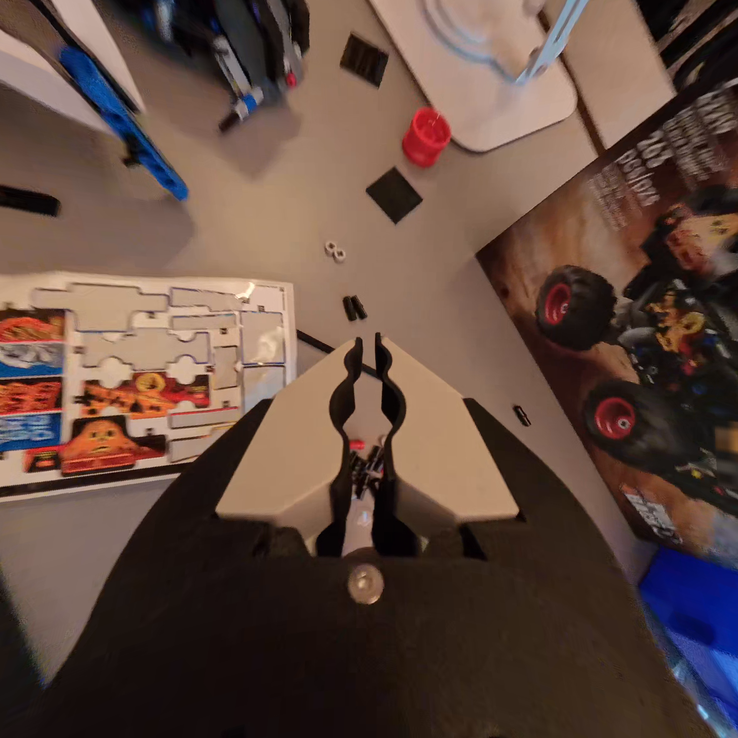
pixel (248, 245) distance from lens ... 19.0 centimetres
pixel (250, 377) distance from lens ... 17.3 centimetres
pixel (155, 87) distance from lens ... 18.7 centimetres
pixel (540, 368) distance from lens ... 24.4 centimetres
